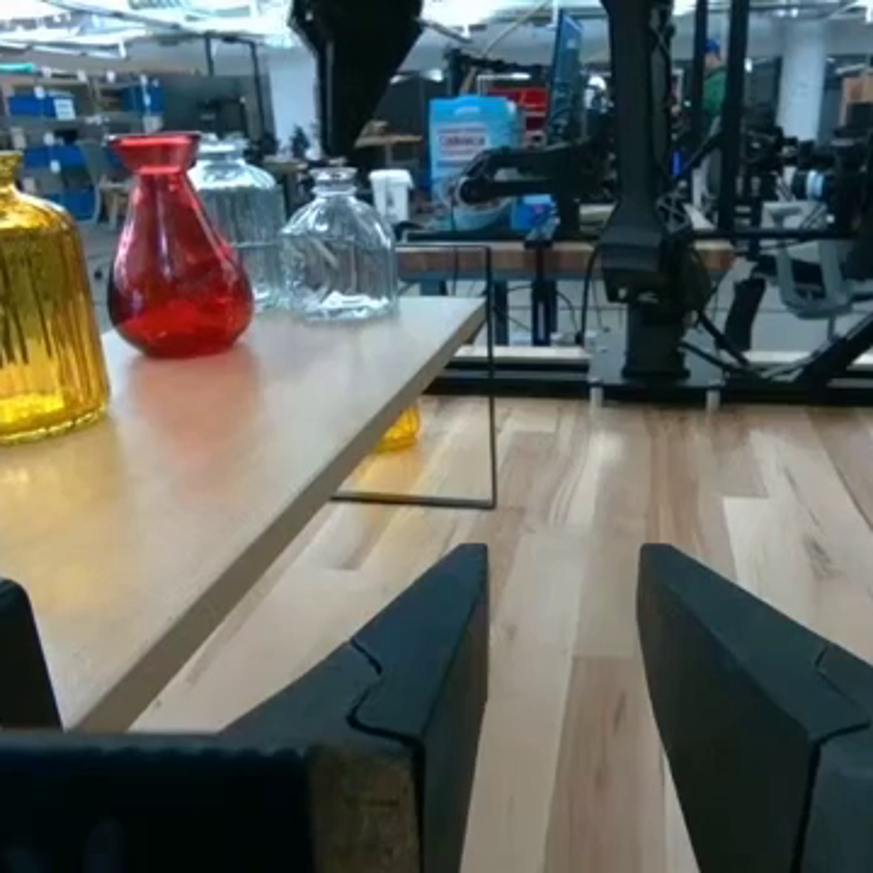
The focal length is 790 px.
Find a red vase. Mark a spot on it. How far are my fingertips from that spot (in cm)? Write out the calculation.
Where the fingertips would meet: pixel (575, 579), depth ≈ 11.0 cm
Red vase: pixel (183, 301), depth ≈ 36.7 cm
Ahead = object depth - fingertip depth = 36.7 - 11.0 = 25.7 cm
Right of the fingertips ≈ -16.0 cm
Down from the fingertips ≈ -8.5 cm
Total distance = sqrt(ahead^2 + right^2 + down^2) = sqrt(25.7^2 + (-16.0)^2 + (-8.5)^2) = 31.4 cm
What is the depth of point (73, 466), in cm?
25.6
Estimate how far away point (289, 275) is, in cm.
45.4
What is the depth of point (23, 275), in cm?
25.7
